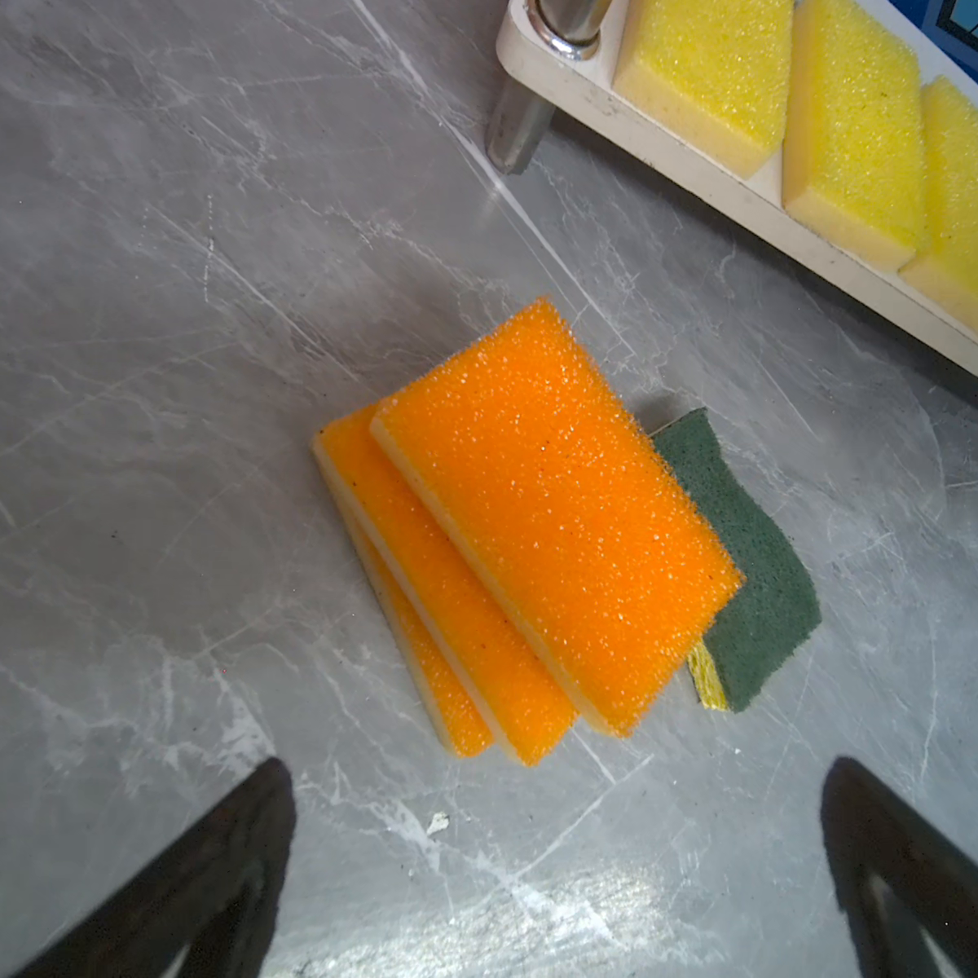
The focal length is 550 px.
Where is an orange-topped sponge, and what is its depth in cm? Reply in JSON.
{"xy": [512, 439], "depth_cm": 16.5}
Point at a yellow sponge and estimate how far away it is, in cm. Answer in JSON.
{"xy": [707, 55], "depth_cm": 21.1}
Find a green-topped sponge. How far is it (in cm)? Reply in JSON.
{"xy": [768, 619], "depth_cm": 24.3}
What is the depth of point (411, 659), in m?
0.188
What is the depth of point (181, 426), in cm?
18.5
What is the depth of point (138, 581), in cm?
17.2
